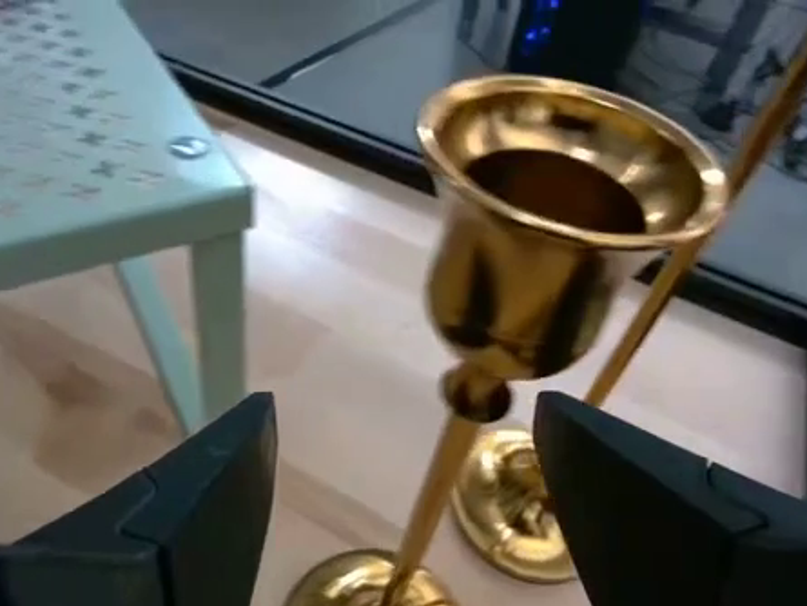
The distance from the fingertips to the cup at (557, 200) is 50 mm.
